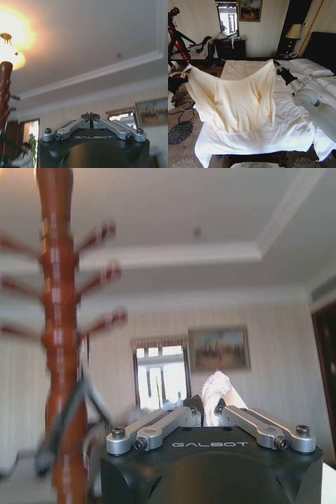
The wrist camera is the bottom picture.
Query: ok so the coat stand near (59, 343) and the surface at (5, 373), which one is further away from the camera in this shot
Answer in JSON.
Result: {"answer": "surface at (5, 373)"}
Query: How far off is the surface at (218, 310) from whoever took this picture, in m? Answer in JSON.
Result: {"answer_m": 3.80}
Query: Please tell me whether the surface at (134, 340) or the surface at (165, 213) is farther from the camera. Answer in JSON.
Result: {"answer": "surface at (134, 340)"}
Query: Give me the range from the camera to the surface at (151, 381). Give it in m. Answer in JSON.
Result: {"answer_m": 3.57}
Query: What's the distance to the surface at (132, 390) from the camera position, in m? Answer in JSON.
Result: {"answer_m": 3.58}
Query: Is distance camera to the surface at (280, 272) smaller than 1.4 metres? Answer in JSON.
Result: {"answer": false}
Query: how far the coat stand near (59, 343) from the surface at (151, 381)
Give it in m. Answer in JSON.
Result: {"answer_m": 3.03}
